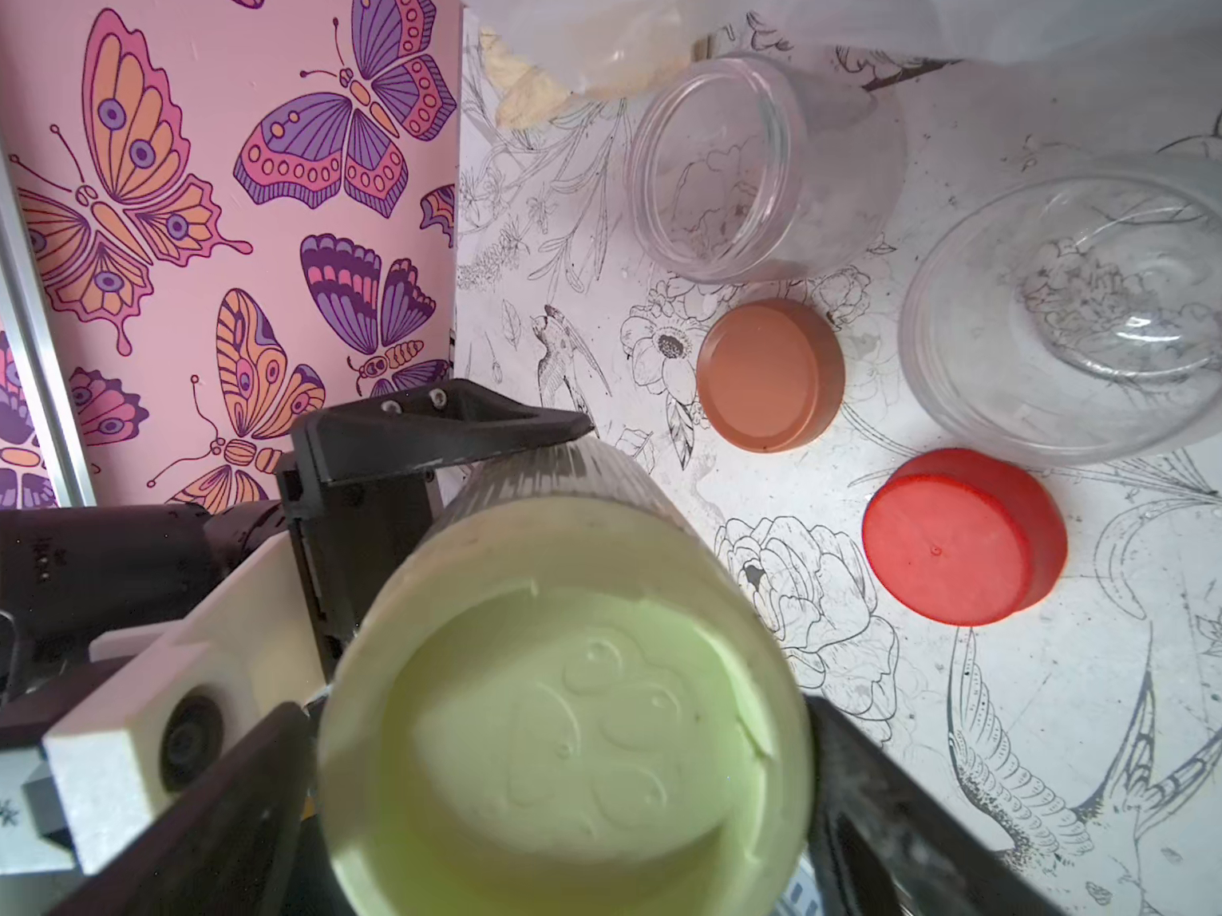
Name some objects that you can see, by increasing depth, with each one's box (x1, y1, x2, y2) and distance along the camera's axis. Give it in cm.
1. clear plastic cup: [626, 54, 906, 283]; 20.8 cm
2. red plastic cap: [863, 449, 1067, 626]; 23.0 cm
3. brown plastic cap: [697, 299, 844, 452]; 30.2 cm

